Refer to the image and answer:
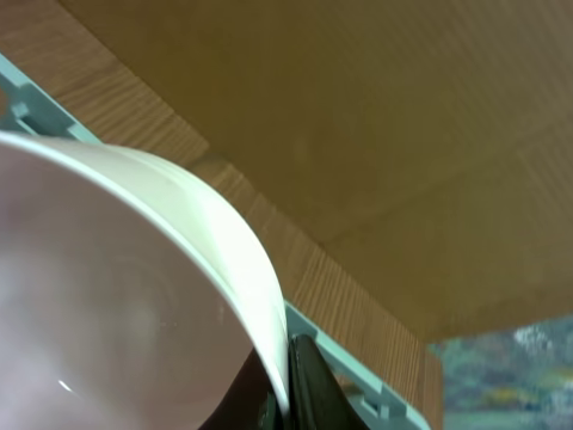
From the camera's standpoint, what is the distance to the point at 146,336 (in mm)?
136

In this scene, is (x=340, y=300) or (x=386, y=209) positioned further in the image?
(x=340, y=300)

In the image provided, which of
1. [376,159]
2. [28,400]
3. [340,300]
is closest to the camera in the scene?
[28,400]

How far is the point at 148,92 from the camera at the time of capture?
1.262 ft

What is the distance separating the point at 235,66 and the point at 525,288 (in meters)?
0.368

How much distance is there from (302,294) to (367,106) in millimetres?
194

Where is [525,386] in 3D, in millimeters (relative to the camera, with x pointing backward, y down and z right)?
(-509, 226, 316)

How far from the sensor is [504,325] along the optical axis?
446mm

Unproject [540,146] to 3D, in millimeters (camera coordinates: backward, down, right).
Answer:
(-311, -55, 204)

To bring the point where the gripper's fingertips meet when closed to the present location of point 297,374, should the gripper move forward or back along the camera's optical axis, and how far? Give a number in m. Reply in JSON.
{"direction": "back", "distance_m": 0.023}

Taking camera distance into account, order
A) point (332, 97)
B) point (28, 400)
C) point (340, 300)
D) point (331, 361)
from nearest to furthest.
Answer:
point (28, 400), point (331, 361), point (332, 97), point (340, 300)

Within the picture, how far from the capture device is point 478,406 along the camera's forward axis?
0.565 metres

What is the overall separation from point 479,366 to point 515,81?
15.10 inches

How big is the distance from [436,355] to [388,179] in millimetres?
282

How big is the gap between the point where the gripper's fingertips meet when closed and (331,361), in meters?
0.175

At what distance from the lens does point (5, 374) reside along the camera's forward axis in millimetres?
122

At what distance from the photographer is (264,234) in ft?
1.315

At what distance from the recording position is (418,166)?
35.5 centimetres

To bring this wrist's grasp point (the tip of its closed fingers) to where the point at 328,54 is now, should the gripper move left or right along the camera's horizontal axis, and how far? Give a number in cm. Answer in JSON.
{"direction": "right", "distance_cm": 3.5}

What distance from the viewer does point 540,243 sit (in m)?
0.366

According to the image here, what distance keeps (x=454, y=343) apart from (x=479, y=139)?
29.4cm

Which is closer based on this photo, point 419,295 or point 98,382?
point 98,382

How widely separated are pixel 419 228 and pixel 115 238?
0.332 metres

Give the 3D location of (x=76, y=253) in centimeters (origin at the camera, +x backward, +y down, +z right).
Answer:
(-12.9, 1.3, -7.0)

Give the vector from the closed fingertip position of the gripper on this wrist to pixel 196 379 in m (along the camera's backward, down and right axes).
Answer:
(-0.036, 0.021, -0.030)

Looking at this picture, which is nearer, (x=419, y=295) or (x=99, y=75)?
(x=99, y=75)

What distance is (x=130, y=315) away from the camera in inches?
5.37
